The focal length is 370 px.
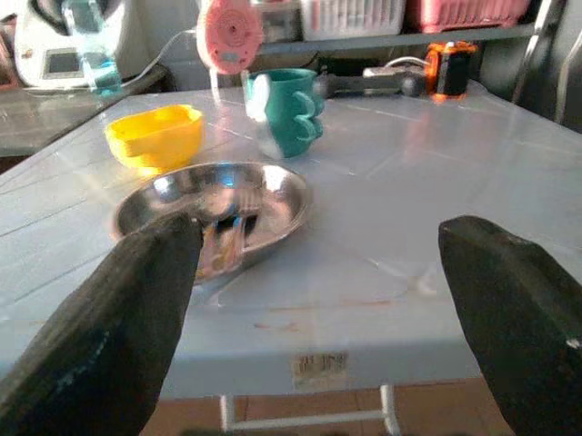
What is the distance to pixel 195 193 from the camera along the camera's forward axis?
351mm

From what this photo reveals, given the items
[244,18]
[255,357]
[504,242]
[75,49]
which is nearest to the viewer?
[504,242]

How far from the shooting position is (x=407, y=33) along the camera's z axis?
817 mm

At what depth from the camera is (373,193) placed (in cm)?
36.2

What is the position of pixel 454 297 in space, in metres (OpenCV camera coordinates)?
(0.042, 0.022, 0.094)

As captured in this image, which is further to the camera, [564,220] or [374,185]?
[374,185]

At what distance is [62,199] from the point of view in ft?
1.295

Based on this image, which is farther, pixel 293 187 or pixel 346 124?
pixel 346 124

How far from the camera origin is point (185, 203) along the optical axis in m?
0.341

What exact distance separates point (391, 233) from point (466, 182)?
13.0 cm

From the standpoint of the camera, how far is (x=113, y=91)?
0.874 m

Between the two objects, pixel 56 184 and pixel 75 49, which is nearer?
pixel 56 184

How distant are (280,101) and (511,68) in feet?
2.621

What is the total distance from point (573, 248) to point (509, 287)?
0.872 feet

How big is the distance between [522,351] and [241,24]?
0.823 m

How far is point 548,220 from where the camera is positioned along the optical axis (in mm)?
307

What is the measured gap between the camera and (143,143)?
37.4 cm

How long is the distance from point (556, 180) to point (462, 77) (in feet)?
1.127

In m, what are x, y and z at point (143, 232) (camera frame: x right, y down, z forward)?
(-0.032, 0.005, 0.079)

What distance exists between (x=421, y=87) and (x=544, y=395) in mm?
684

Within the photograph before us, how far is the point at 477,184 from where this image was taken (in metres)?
0.369

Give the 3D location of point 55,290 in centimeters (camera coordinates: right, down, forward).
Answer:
(-17.2, 5.7, 26.5)

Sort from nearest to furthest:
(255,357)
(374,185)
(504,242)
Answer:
(504,242) → (255,357) → (374,185)
